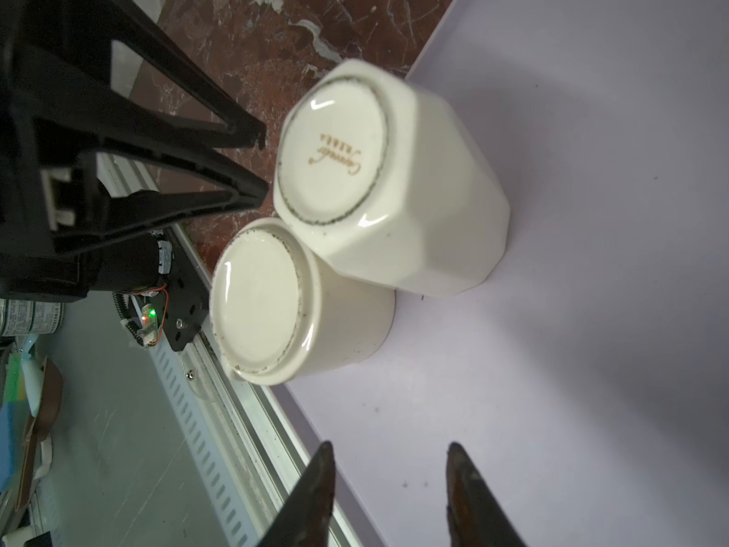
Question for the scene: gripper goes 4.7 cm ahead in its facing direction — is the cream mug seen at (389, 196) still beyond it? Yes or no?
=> no
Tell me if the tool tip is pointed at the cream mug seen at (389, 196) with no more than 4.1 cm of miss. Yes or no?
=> no
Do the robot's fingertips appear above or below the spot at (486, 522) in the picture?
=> above
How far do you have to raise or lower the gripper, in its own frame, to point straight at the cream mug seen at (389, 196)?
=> up 6.7 cm
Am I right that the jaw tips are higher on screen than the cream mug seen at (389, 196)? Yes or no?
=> no
